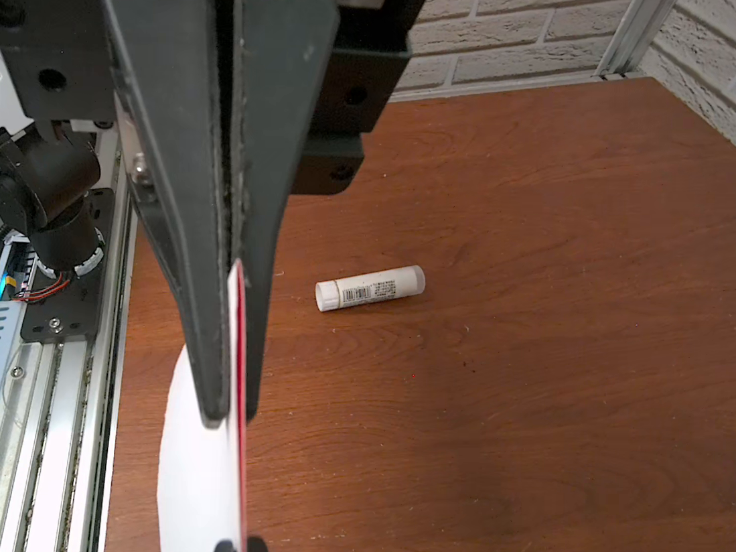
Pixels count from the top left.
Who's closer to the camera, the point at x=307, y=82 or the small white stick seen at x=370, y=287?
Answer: point at x=307, y=82
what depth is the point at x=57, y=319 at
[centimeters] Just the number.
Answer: 35.5
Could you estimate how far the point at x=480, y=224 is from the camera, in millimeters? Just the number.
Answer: 537
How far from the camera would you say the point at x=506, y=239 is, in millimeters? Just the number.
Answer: 526
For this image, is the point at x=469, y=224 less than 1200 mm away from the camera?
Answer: Yes.
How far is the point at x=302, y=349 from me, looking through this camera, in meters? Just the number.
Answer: 0.398
